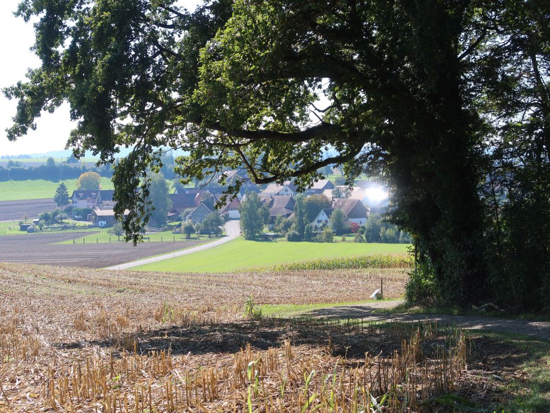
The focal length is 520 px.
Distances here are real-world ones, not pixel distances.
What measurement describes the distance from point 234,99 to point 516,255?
8.81m

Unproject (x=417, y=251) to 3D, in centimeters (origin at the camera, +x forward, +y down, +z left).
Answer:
(2014, 174, -546)

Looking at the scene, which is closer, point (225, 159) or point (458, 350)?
point (458, 350)

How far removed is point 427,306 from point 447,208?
11.9 feet

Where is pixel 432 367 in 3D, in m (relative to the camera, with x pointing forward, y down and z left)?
(6.80, 2.08, -2.04)

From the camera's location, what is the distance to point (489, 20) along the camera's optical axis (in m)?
16.3

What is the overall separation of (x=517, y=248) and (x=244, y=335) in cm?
829

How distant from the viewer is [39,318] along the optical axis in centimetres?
1574

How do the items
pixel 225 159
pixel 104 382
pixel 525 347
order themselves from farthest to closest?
pixel 225 159 → pixel 525 347 → pixel 104 382

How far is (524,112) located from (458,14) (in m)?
3.46

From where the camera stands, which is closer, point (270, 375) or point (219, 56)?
point (270, 375)

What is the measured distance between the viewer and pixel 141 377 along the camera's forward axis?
7.22 meters

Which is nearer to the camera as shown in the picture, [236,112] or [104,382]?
[104,382]

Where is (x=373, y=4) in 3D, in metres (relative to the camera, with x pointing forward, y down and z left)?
(15.96, -6.13, -3.00)

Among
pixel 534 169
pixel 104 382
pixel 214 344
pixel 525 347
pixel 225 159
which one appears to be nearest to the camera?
pixel 104 382

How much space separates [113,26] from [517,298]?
46.2 ft

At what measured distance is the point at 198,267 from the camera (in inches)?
2437

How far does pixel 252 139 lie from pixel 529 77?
9.14m

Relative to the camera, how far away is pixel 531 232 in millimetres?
13898

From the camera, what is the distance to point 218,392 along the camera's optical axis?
617 centimetres

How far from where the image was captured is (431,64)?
47.3 ft

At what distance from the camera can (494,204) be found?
15.7 metres

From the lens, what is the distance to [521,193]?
14336mm
